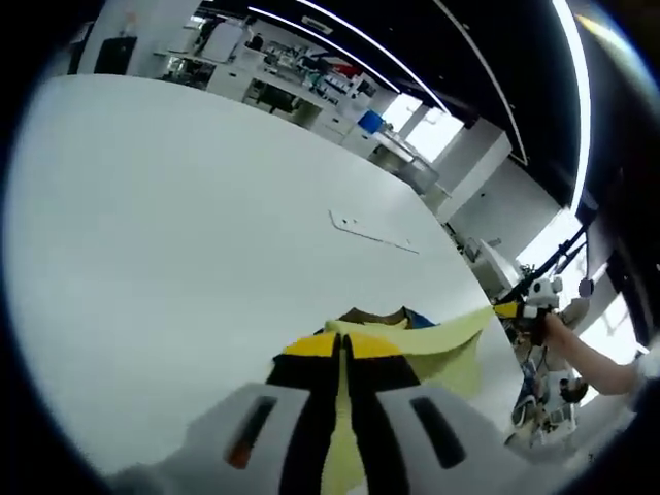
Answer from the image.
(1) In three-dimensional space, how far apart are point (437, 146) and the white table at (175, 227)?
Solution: 6.24 m
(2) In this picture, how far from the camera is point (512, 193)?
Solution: 3.93 m
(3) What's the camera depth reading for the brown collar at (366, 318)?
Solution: 0.30 m
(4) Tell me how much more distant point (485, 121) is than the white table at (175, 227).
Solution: 3.24 m
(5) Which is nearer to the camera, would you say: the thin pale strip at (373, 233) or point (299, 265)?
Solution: point (299, 265)
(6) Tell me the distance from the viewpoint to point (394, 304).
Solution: 0.37 m
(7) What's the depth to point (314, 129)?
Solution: 2.09 m
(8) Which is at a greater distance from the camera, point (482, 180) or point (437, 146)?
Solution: point (437, 146)
